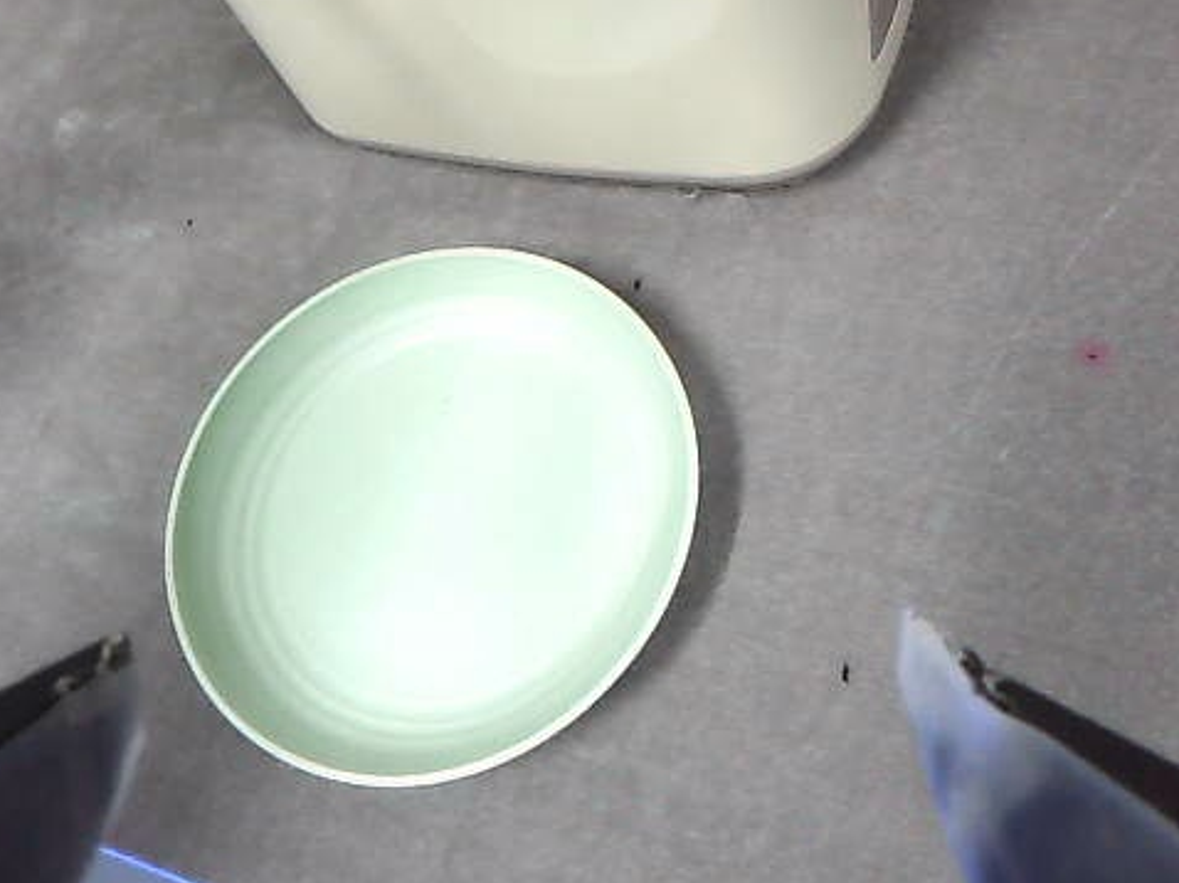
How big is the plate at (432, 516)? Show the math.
True size ≈ 19.8 cm
Edges: (228, 719), (635, 313)
Size in the image = sqrt((635 - 228)^2 + (719 - 313)^2) = 575 px
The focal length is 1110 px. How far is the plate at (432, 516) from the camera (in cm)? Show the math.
Depth = focal length * true size / size in the image = 1110 * 19.8 / 575 = 38.2 cm
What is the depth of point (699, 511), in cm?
38.7
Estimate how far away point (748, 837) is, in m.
0.342
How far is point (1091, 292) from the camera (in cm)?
37.5
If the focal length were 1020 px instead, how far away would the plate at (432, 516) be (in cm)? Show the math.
Depth = focal length * true size / size in the image = 1020 * 19.8 / 575 = 35.1 cm
